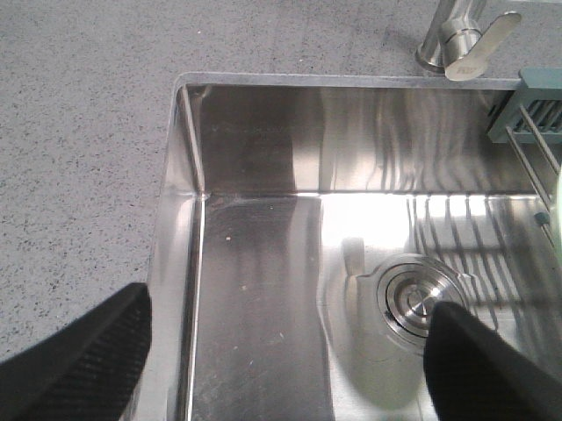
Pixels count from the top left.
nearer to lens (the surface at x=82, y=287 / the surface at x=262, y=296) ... the surface at x=82, y=287
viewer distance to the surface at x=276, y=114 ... 46.7 cm
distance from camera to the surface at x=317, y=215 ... 58.9 cm
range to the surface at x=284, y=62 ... 47.1 cm
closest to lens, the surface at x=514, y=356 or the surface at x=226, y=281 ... the surface at x=514, y=356
